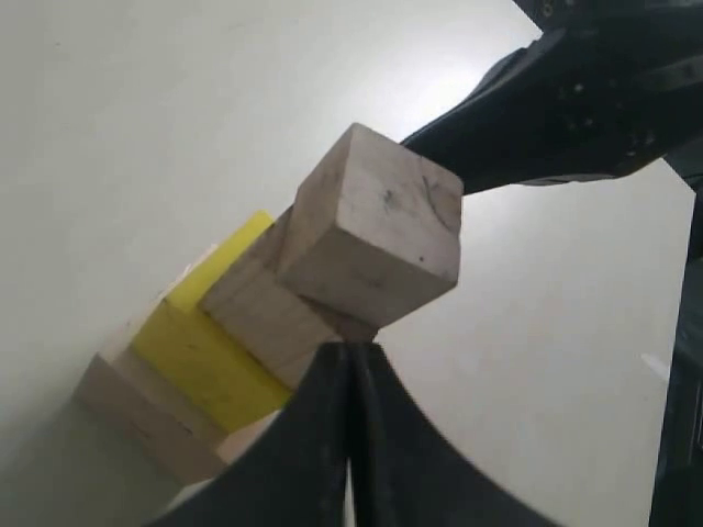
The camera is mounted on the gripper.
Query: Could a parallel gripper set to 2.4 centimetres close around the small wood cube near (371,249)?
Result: no
